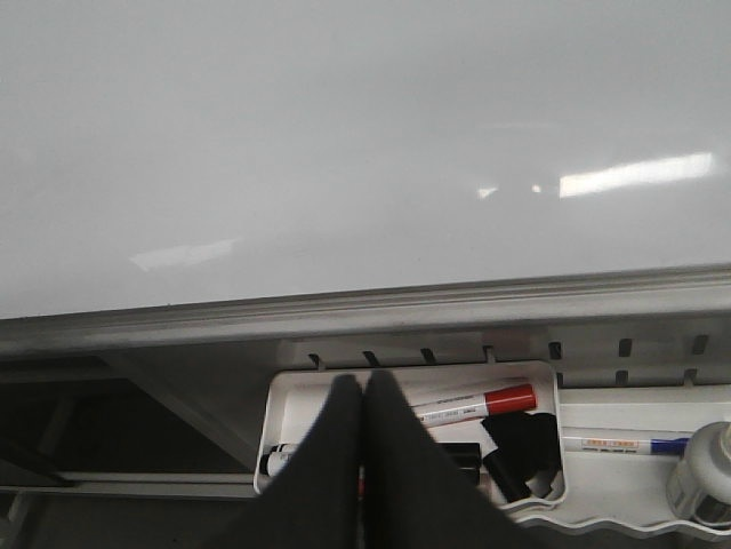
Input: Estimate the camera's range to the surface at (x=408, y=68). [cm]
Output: 23.3 centimetres.
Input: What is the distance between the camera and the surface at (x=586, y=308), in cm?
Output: 22.7 centimetres.
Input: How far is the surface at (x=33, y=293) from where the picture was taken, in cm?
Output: 29.9 centimetres.
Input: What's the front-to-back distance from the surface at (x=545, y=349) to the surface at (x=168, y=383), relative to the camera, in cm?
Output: 7.8 centimetres.
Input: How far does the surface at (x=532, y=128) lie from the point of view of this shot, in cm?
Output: 22.5 centimetres.
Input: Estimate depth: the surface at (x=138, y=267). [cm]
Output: 27.9 centimetres.
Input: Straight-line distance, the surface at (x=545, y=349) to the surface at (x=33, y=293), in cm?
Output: 29.3 centimetres.
